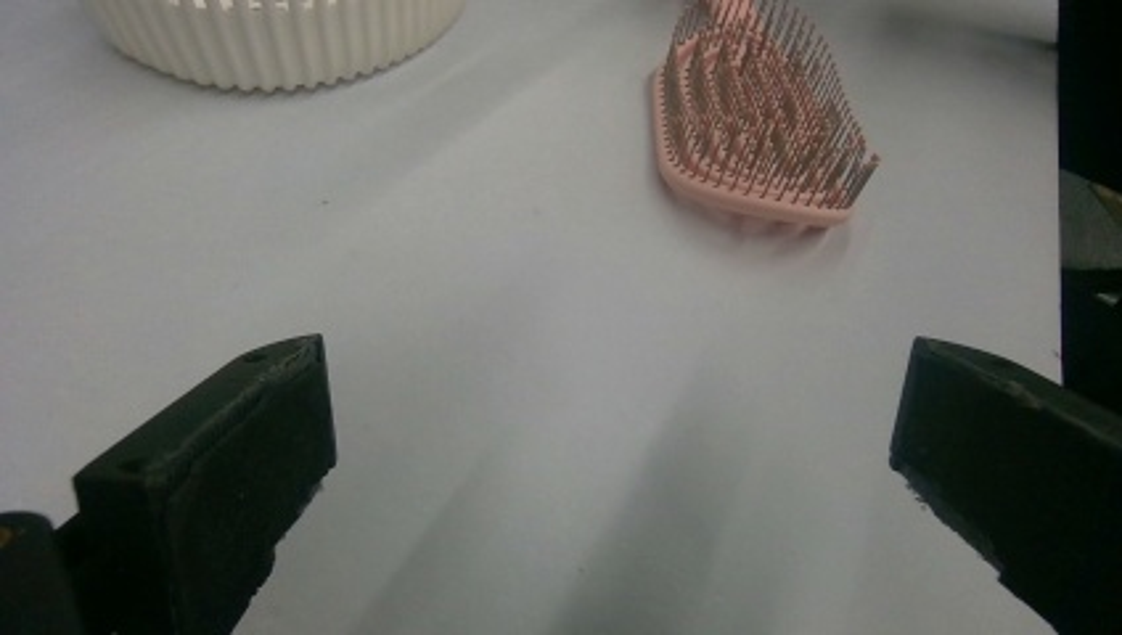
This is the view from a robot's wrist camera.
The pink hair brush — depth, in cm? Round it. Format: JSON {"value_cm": 23}
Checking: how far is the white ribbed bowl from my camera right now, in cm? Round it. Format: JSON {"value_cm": 19}
